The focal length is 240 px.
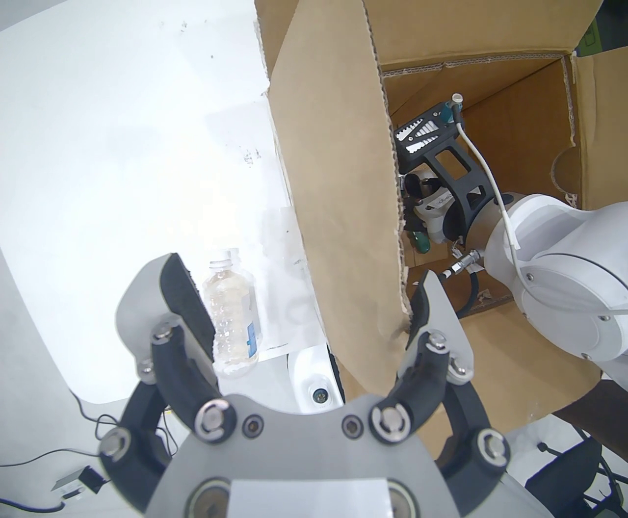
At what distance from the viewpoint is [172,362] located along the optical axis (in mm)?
72

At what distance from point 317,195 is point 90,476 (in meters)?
1.74

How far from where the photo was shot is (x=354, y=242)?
5.09 inches

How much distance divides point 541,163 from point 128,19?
57.7cm

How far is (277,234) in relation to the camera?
36.0 centimetres

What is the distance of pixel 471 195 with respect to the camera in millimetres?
221

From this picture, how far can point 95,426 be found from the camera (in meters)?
1.01

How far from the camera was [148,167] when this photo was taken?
0.32 metres

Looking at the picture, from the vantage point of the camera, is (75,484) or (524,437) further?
(524,437)

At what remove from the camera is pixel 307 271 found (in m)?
0.37

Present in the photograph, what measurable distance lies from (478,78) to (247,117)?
28.4cm

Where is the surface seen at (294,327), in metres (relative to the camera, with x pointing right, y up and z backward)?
(-0.017, -0.109, -0.389)

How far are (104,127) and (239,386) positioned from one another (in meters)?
1.02

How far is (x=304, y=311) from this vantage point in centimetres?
38.6

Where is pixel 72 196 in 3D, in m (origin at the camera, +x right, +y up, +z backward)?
(-0.338, 0.094, -0.318)

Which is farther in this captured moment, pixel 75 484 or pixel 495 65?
pixel 75 484

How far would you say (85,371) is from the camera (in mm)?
361

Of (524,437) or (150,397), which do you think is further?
(524,437)

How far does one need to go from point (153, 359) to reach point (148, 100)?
0.39 m

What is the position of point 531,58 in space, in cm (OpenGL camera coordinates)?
(22.1, 19.9, -19.9)

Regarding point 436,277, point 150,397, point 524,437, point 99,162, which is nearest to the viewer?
point 150,397

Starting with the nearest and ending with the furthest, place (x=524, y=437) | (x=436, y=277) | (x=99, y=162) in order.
(x=436, y=277) → (x=99, y=162) → (x=524, y=437)

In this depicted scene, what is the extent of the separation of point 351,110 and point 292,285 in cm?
29.7
